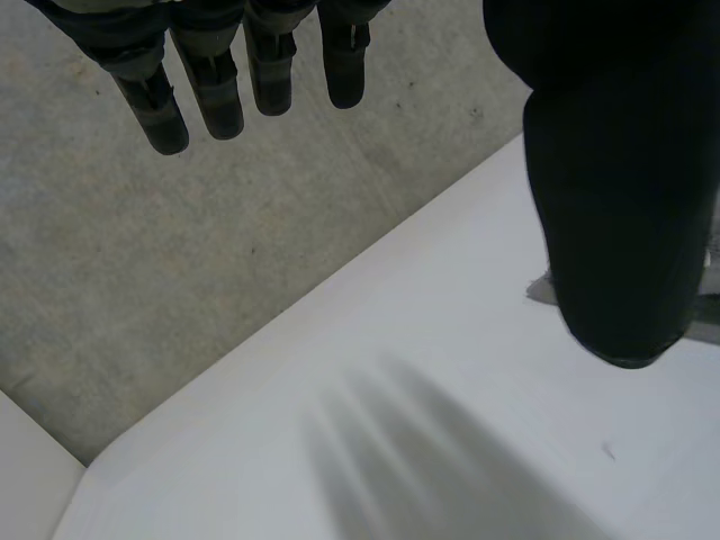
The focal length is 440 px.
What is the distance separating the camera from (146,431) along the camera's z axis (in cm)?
56.7

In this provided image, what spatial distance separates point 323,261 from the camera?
67.5cm

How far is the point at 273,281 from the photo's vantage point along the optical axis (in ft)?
2.152

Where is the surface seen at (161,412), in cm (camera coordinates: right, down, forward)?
(-27.1, 18.8, 59.6)

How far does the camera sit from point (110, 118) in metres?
0.562

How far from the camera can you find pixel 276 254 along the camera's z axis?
2.136 ft

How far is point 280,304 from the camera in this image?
2.173 ft

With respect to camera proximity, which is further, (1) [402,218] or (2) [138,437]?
(1) [402,218]

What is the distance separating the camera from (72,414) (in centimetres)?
59.5

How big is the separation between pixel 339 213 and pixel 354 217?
0.085 ft

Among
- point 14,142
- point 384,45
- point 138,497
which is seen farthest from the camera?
point 384,45

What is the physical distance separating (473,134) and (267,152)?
13.27 inches

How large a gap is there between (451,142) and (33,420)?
72.3 cm

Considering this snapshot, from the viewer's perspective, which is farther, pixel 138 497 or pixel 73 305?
pixel 73 305

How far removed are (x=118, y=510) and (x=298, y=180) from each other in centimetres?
45.2

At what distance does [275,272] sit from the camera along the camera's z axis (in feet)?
2.146

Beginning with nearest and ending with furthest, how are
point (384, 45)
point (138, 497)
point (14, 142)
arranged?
1. point (138, 497)
2. point (14, 142)
3. point (384, 45)

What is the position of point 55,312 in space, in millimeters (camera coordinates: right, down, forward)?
(-399, 50, 572)

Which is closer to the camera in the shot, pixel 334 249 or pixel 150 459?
pixel 150 459

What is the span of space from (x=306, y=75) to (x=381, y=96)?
0.384ft

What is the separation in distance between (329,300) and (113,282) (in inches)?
11.47

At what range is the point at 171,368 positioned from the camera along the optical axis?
0.627 metres

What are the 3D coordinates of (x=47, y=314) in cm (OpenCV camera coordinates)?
(-40.8, 5.3, 57.0)
